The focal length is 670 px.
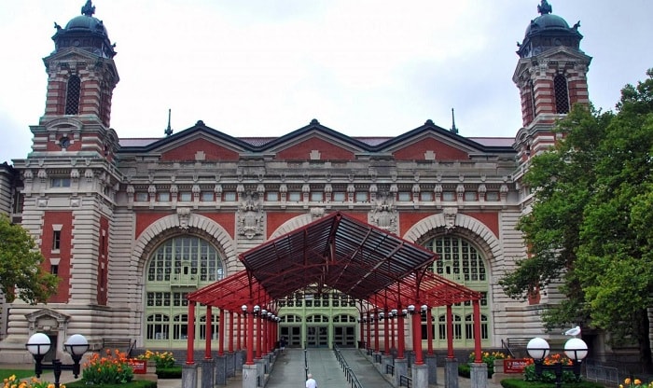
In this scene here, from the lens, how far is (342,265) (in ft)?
110

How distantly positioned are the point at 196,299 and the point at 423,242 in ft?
92.5

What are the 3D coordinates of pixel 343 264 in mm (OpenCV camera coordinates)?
(838, 3418, 32531)

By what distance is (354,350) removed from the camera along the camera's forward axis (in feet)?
177

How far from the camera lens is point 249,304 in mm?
30109

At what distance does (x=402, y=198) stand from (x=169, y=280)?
804 inches

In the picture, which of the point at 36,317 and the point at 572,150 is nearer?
the point at 572,150

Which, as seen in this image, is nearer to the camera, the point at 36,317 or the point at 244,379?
the point at 244,379

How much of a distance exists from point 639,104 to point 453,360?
15914mm

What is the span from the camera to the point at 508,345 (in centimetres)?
5262

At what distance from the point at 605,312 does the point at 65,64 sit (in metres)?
43.3

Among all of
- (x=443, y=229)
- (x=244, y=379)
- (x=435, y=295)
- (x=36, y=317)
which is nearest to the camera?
(x=244, y=379)

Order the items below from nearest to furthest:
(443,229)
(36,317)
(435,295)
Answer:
1. (435,295)
2. (36,317)
3. (443,229)

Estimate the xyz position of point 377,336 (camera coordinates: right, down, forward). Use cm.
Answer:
(341, 955, 4500)

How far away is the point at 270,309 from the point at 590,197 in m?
23.8

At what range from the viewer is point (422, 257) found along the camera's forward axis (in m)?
27.4

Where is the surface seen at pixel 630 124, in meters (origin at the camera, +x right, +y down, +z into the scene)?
(14.65, -3.35, 32.34)

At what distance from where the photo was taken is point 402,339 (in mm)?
35688

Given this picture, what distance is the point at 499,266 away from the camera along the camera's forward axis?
179 ft

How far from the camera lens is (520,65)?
184ft

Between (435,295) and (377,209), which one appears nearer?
(435,295)

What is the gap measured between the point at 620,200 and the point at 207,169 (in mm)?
35306

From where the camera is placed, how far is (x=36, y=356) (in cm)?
1564
